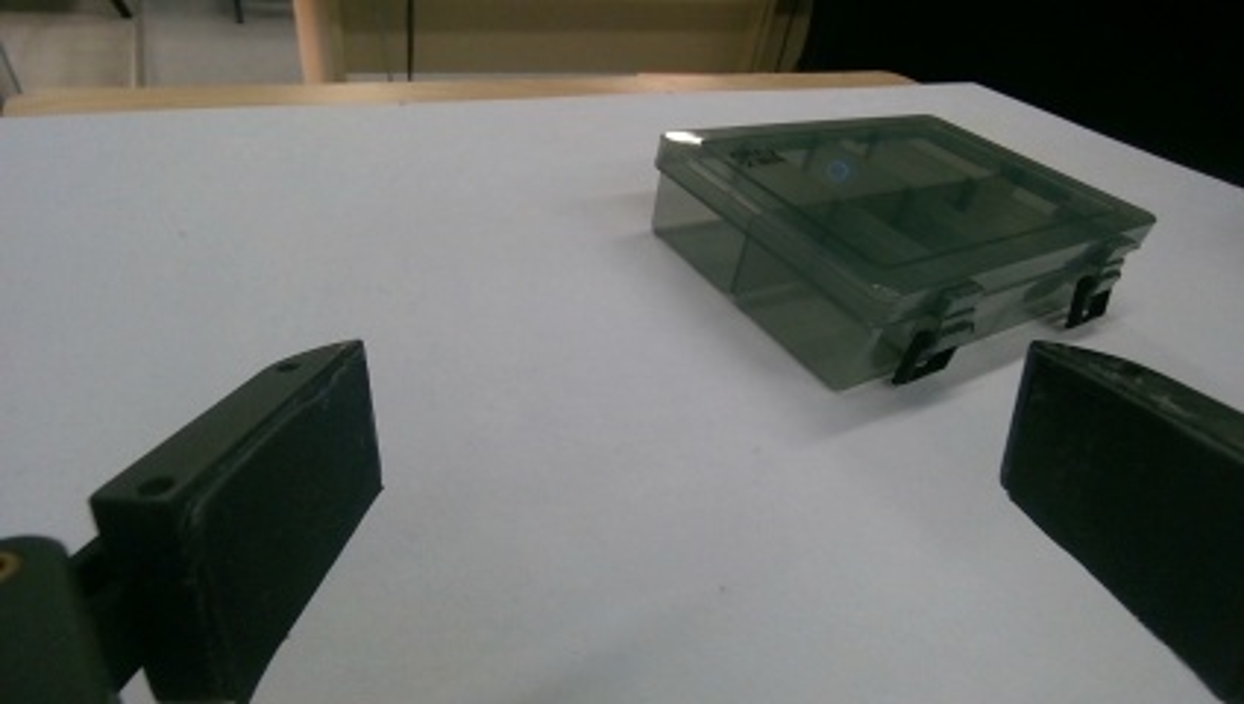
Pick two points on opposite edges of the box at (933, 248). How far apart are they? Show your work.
True size ≈ 20.7 cm
Edge pixels: (693, 264), (1144, 235)
Apparent size = √((1144 − 693)² + (264 − 235)²) = 452 px
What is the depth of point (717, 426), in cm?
21.0
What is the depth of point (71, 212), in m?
0.249
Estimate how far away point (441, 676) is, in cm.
13.7
